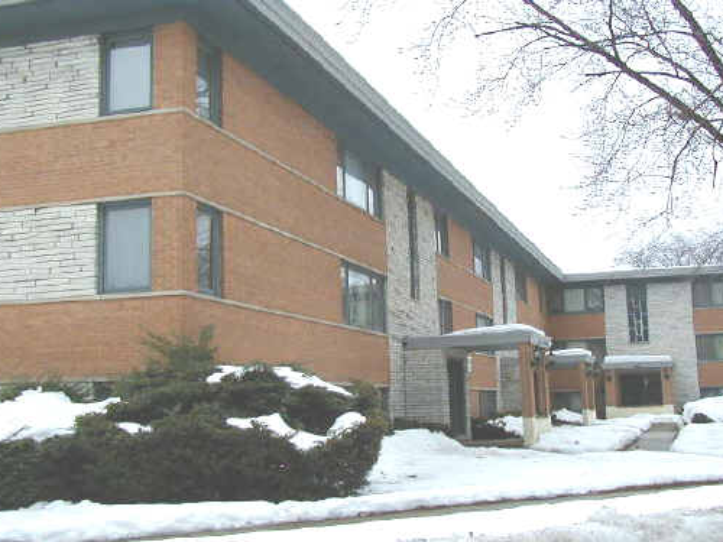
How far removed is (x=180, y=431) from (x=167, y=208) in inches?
181

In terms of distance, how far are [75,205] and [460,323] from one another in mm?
17680

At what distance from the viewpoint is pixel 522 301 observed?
41.8 metres

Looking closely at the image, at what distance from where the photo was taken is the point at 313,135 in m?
19.6

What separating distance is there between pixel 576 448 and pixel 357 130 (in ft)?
29.4

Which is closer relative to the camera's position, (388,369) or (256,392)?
(256,392)

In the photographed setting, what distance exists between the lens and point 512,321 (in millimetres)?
38772

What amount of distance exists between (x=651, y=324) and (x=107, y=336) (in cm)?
3683

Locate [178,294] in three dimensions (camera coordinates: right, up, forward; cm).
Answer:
(-269, -34, 1397)

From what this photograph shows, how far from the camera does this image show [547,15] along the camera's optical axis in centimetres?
1274

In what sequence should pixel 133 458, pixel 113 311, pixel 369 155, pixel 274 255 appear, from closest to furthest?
pixel 133 458 → pixel 113 311 → pixel 274 255 → pixel 369 155

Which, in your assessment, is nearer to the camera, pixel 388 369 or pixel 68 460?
pixel 68 460

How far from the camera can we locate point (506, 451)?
20.3m

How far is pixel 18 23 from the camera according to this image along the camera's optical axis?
50.2 ft

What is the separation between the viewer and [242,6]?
48.6ft

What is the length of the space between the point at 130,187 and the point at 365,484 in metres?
5.87

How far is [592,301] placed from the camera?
48.1 metres

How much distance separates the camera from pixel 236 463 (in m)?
10.7

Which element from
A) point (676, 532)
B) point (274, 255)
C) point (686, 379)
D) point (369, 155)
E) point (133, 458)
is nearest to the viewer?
point (676, 532)

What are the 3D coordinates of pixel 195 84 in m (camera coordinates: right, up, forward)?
(-2.64, 2.98, 15.15)

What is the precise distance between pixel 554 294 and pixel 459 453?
30.4m

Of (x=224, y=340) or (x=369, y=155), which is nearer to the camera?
(x=224, y=340)

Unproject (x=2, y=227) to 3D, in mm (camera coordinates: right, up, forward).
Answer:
(-5706, 689, 15165)
